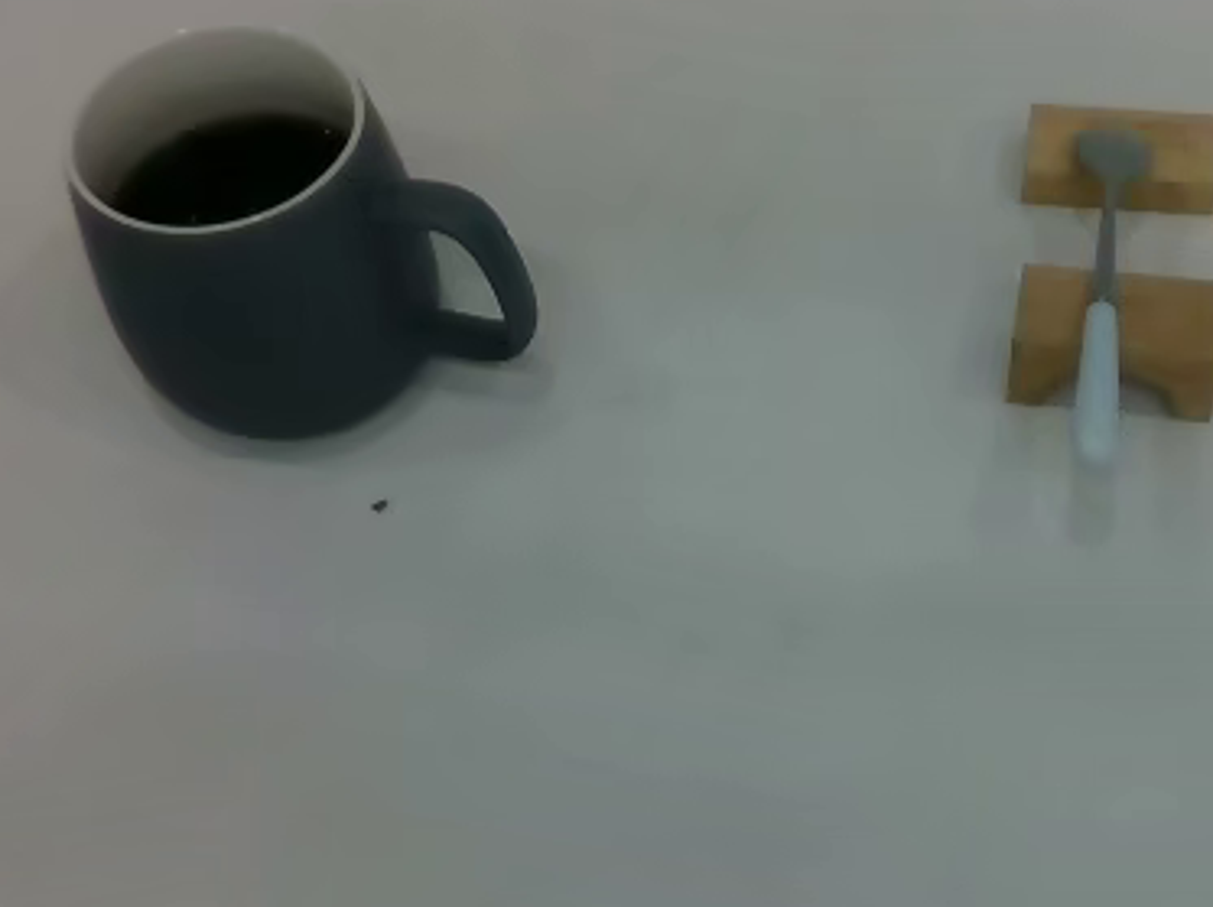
Q: Could you tell me the width of the cup in cm?
A: about 9.3 centimeters
Q: Camera-to-spoon range in cm?
A: about 54.8 centimeters
Q: How far into the scene is the cup, counting from the camera in cm?
A: about 53.5 centimeters
